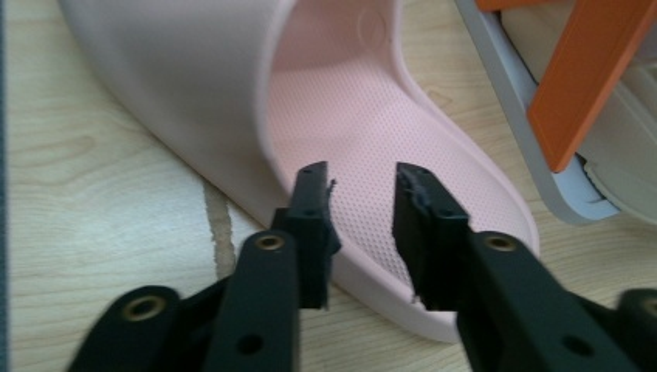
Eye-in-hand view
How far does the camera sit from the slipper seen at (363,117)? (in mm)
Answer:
155 mm
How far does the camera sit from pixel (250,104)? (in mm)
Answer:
102 mm
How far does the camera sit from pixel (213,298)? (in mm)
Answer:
69 mm
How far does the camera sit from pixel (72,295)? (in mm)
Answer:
121 mm
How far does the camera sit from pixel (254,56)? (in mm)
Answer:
94 mm
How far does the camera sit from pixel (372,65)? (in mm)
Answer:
154 mm
